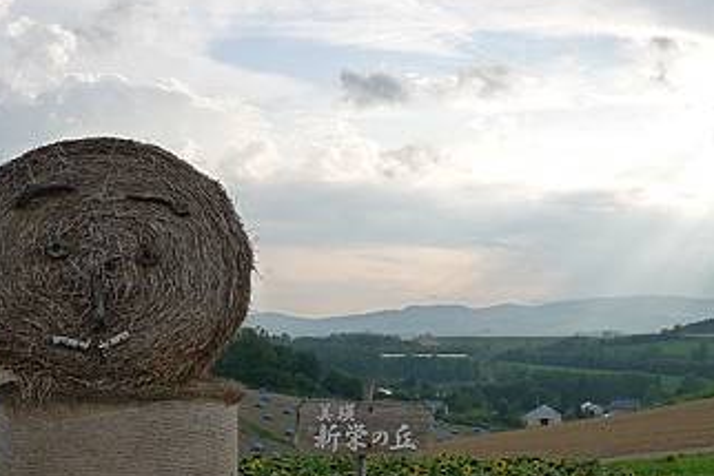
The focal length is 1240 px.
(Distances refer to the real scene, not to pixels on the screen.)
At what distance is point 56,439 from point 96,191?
206 cm

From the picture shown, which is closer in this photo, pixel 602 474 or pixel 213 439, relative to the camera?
pixel 213 439

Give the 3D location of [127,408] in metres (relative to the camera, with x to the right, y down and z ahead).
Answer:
(-1.75, 1.31, 9.70)

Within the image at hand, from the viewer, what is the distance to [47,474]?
382 inches

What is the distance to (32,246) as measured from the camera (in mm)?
10125

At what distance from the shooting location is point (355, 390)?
201 ft

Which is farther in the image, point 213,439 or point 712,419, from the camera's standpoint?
point 712,419

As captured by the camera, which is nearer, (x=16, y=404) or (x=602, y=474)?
(x=16, y=404)

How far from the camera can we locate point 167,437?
32.2ft

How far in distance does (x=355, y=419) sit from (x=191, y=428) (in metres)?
2.06

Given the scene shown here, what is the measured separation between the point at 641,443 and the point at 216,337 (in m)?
20.0

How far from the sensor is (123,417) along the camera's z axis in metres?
9.69

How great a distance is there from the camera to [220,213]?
1078 cm

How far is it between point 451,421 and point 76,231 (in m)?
54.1

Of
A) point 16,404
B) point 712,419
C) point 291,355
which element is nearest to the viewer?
point 16,404

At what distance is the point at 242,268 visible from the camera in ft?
35.4

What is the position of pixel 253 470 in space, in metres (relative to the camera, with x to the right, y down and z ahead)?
(-1.34, 3.05, 16.43)

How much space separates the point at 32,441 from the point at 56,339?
31.3 inches

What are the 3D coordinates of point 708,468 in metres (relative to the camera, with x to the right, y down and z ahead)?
(5.46, 3.59, 18.93)

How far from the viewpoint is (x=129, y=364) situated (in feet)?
32.4

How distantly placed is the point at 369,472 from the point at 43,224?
7476 mm

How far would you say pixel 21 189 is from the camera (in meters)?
10.5

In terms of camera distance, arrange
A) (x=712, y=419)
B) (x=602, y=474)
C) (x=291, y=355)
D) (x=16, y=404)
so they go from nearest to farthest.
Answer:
1. (x=16, y=404)
2. (x=602, y=474)
3. (x=712, y=419)
4. (x=291, y=355)
